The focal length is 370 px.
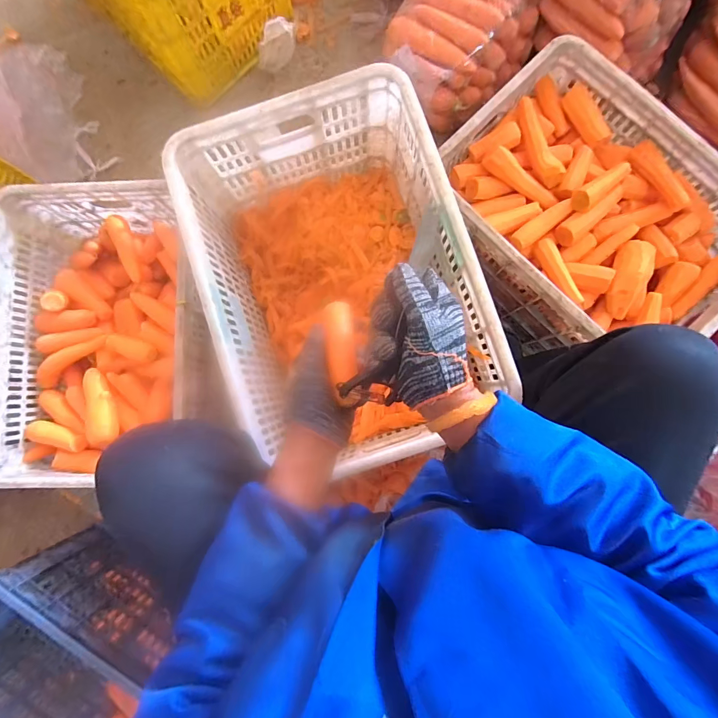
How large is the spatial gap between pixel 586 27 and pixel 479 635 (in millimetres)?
1010

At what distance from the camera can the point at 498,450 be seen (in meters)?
0.308

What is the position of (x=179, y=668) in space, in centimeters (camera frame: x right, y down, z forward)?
(-14.9, 25.6, 30.3)

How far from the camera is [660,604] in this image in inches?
8.34

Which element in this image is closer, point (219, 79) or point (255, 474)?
point (255, 474)

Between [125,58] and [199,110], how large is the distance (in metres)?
0.222

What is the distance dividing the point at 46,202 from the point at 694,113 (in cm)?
146.5

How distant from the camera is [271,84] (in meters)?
1.013

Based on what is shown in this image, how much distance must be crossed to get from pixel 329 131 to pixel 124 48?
0.775 metres

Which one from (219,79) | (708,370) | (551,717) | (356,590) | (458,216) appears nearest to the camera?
(551,717)

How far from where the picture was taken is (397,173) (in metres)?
0.797

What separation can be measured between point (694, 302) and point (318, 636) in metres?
0.814

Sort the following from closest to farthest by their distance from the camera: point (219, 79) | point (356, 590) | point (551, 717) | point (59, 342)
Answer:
point (551, 717), point (356, 590), point (59, 342), point (219, 79)

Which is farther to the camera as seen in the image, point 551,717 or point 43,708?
point 43,708

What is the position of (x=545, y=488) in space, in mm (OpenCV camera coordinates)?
(155, 108, 303)

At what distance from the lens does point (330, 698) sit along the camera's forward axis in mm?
189

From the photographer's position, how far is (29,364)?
71.6cm

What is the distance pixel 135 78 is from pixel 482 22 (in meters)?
0.915

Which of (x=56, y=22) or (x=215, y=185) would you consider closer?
(x=215, y=185)

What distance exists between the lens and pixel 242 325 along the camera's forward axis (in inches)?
26.97

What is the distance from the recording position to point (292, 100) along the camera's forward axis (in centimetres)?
61.3

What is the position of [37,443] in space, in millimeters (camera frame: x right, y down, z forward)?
(-628, 166, 715)

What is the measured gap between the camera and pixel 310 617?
24.0cm
